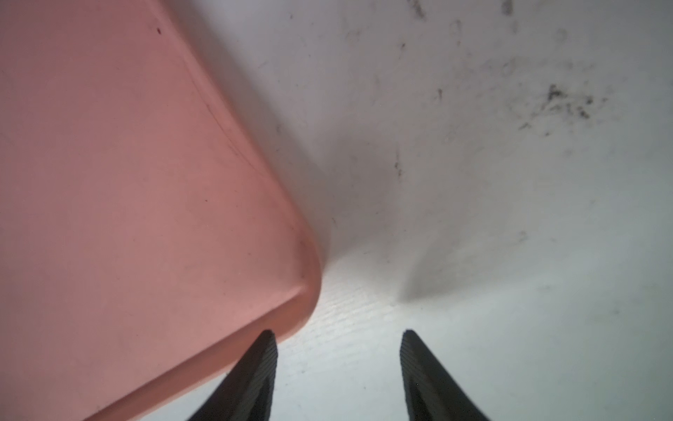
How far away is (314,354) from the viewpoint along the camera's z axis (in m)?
0.12

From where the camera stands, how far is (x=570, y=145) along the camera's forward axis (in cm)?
8.7

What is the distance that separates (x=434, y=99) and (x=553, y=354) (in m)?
0.12

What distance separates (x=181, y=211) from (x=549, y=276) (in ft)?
0.54

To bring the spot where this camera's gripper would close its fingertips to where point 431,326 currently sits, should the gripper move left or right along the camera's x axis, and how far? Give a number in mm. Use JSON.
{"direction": "right", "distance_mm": 44}

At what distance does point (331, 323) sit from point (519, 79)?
12.3 centimetres

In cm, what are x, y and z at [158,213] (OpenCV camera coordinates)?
(-8.5, 0.2, 11.2)

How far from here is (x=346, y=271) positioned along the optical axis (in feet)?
0.36

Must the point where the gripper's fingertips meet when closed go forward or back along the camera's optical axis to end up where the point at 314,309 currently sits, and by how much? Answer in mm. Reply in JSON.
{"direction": "forward", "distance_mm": 20}

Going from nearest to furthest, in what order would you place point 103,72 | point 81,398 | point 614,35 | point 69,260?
point 614,35
point 103,72
point 69,260
point 81,398

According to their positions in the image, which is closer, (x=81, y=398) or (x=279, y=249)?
(x=279, y=249)

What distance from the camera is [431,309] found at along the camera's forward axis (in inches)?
4.31

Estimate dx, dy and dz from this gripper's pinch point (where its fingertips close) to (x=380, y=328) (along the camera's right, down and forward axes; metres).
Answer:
(0.021, 0.004, 0.020)

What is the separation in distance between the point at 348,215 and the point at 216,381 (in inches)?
4.67

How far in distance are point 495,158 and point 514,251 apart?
0.04 meters

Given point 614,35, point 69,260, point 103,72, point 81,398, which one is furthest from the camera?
point 81,398

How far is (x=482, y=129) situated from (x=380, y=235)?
55 millimetres

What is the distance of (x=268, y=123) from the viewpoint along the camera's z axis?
0.324 ft

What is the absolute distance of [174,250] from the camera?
0.379 ft

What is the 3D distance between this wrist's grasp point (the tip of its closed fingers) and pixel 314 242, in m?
0.04

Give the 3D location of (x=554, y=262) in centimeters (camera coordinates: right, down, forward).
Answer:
(9.0, 2.1, 9.7)

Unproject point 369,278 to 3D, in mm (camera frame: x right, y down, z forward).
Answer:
(15, 31, 110)

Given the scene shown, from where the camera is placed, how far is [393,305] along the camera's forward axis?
0.366 feet

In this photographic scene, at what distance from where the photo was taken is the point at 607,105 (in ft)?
0.27

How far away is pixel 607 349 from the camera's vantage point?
10.3cm

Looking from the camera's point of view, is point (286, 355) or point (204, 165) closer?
point (204, 165)
